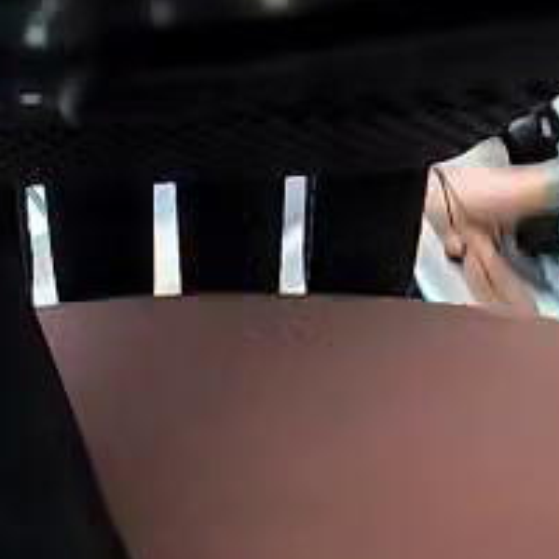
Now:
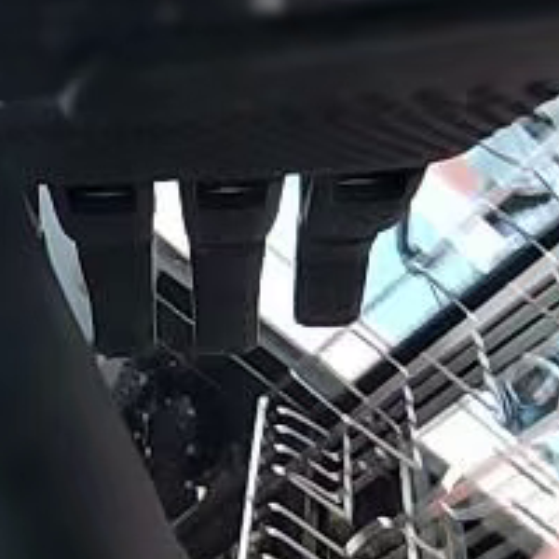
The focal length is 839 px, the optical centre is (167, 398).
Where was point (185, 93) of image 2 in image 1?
on the gripper
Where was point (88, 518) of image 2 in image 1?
on the gripper
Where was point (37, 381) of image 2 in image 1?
on the gripper
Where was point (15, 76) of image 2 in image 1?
on the gripper
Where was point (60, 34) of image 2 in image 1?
on the gripper
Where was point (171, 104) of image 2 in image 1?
on the gripper
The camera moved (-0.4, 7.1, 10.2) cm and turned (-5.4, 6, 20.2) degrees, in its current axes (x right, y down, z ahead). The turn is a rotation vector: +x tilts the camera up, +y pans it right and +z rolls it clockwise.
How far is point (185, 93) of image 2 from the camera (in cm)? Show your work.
Same point in image 1: it moves with the camera, so can't triangulate
Depth ≈ 6.1 cm
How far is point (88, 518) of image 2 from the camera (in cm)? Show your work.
Same point in image 1: it moves with the camera, so can't triangulate
Depth ≈ 6.5 cm
